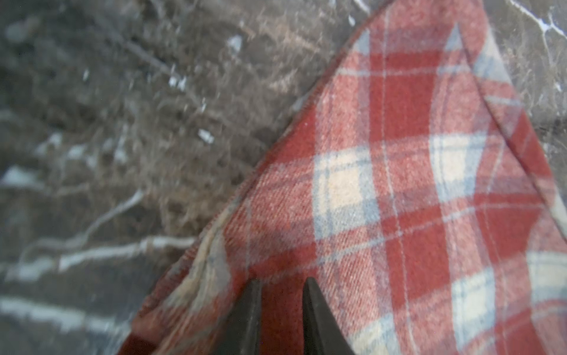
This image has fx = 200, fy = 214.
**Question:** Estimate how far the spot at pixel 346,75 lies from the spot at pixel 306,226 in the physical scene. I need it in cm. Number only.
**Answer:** 8.6

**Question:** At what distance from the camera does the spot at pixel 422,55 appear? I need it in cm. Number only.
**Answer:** 12.8

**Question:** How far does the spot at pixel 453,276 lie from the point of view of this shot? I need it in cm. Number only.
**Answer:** 12.0

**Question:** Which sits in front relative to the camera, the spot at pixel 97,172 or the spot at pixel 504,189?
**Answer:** spot at pixel 97,172

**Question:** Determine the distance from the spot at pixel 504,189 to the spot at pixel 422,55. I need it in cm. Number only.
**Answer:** 10.2

